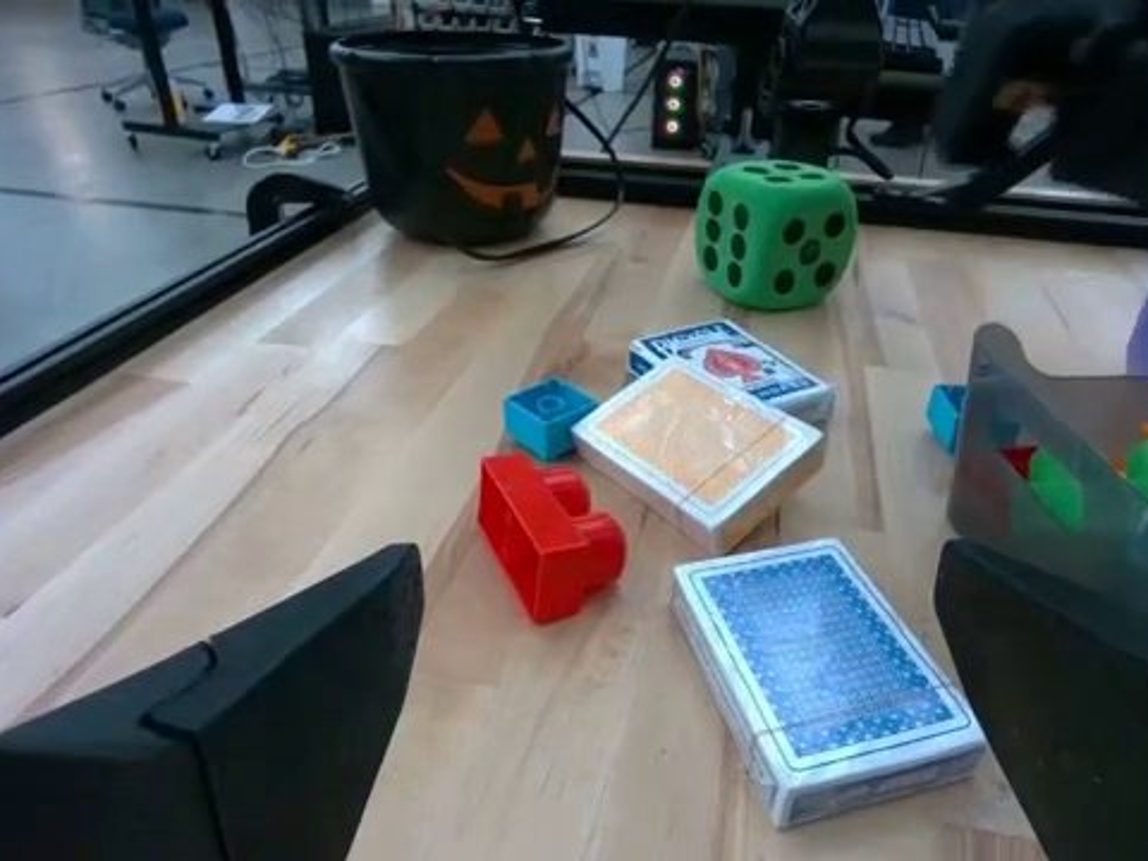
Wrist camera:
Operator: Perspective aside, which is larger in reality, the red block located at [558, 541] or the green die?
Robot: green die
Operator: From the camera's point of view, does the red block located at [558, 541] need to move closer or farther to get to the green die?
Robot: farther
Operator: Seen from the wrist camera, is moving the green die toward the red block located at [558, 541] a move to the right or to the left?
Robot: left
Operator: Please state whether the red block located at [558, 541] is down or up from the green die in the image frame.
Robot: down
